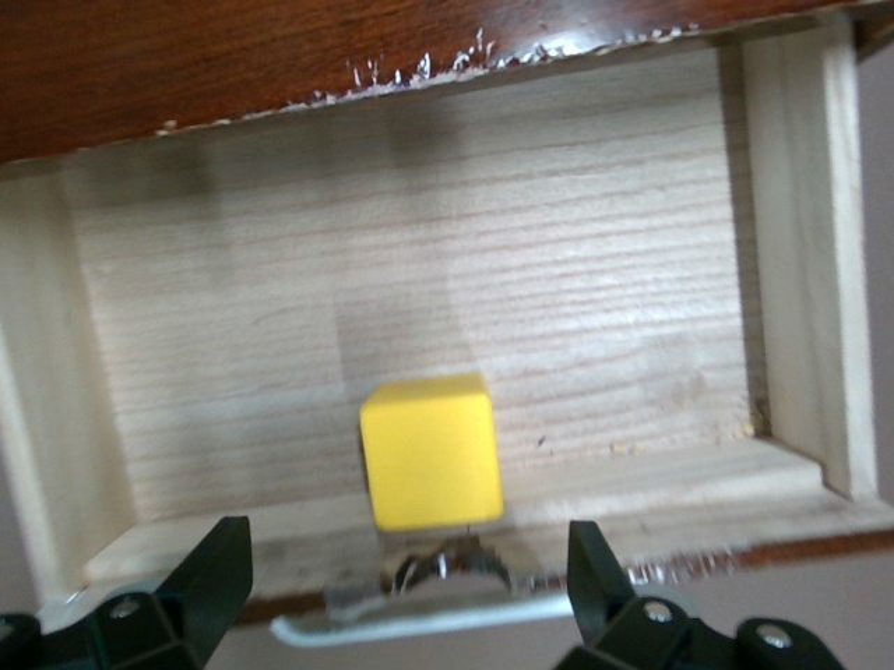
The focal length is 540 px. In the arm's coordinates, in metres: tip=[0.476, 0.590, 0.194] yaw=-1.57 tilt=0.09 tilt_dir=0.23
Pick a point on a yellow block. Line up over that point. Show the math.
Yellow block: at (430, 450)
Going straight down, the gripper lands at: (423, 493)
Gap right in the picture: about 0.003 m
Gap up in the picture: about 0.016 m
Picture right, in the arm's axes = (cos(yaw), sin(yaw)) = (cos(-1.57), sin(-1.57)) = (0.001, -1.000)
Picture up, in the arm's axes = (-sin(yaw), cos(yaw)) = (1.000, 0.001)
Move = gap right * picture right + gap up * picture up = 0.003 * (0.001, -1.000) + 0.016 * (1.000, 0.001) = (0.016, -0.003) m
New position = tip + move = (0.476, 0.590) + (0.016, -0.003) = (0.492, 0.587) m
Distance to move = sqrt(0.016^2 + (-0.003)^2) = 0.016 m
Lined up before the move (within 0.02 m)? 0.016 < 0.02, so yes
